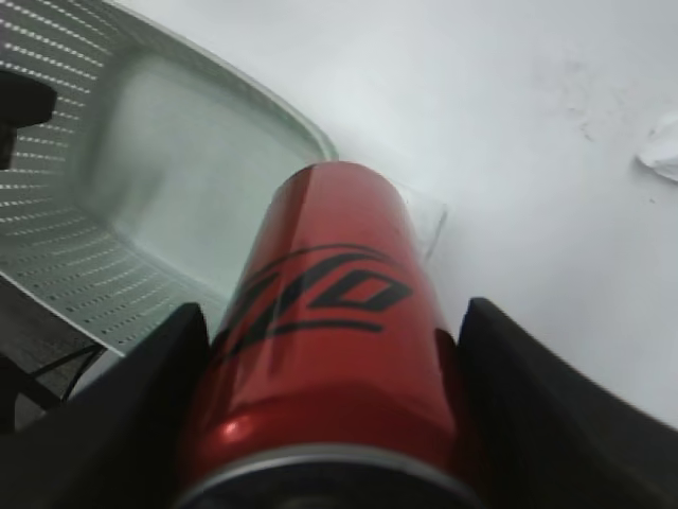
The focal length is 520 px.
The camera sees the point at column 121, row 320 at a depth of 13.2 inches.
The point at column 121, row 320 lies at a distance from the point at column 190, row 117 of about 5.9 inches.
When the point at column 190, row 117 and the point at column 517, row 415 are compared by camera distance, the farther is the point at column 190, row 117.
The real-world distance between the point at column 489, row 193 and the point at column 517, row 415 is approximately 10.7 inches.
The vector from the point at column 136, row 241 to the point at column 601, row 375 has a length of 13.4 inches.
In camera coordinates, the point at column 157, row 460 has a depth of 3.3 inches.
